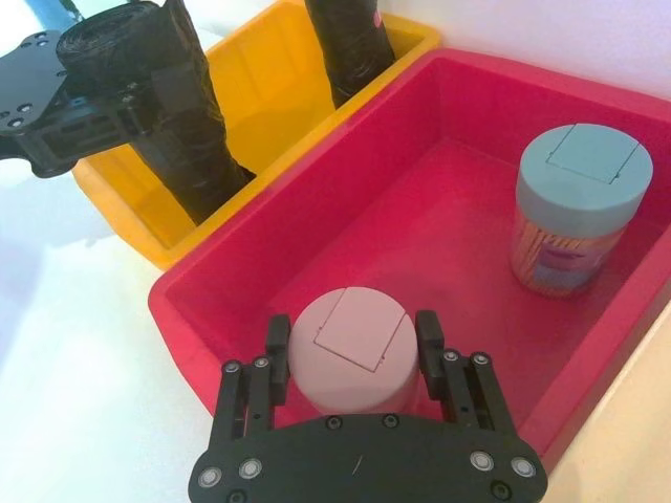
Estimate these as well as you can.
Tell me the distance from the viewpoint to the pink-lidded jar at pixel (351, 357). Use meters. I'd estimate 0.151 m.
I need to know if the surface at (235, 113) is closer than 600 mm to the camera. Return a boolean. true
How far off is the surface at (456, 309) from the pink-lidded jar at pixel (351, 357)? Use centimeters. Around 10.7 cm, point to point.
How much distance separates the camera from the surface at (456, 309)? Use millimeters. Roughly 237 mm.
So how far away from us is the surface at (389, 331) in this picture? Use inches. Looks like 6.1 in.
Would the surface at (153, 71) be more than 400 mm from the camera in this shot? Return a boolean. false
